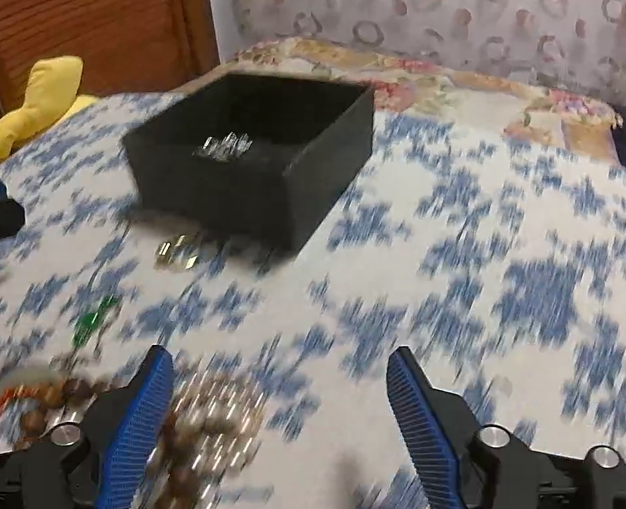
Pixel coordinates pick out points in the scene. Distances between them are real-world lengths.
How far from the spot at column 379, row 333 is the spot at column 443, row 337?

3.1 centimeters

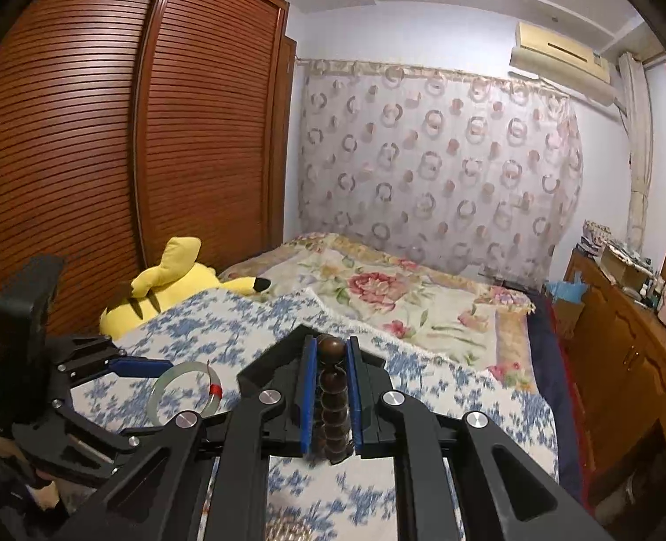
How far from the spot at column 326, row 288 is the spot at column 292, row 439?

105.9 centimeters

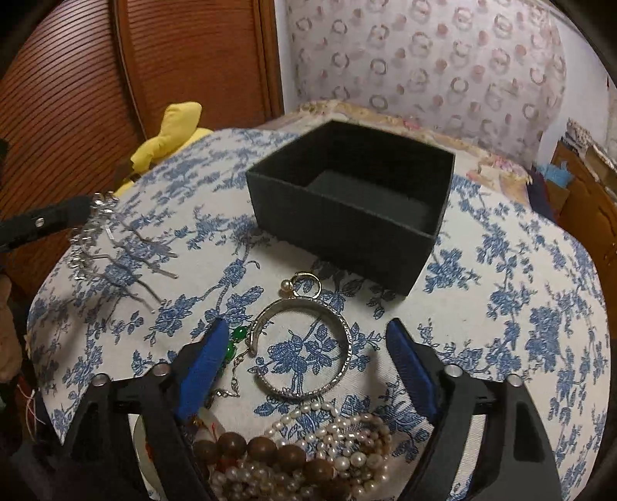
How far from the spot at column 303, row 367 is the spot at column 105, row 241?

26.9 centimeters

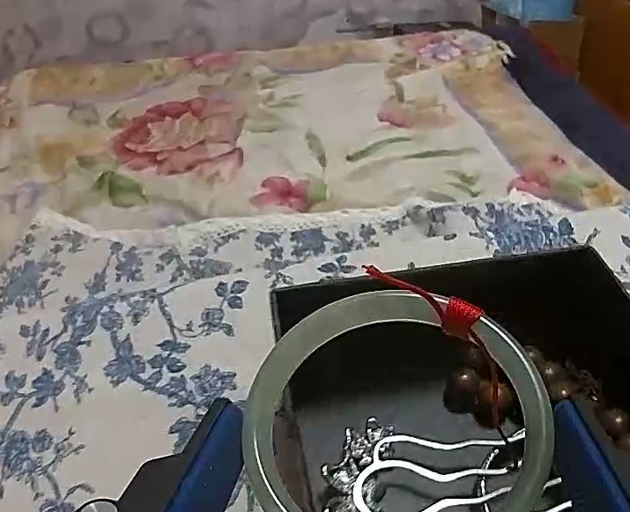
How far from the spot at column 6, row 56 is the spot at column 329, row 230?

165.4 centimeters

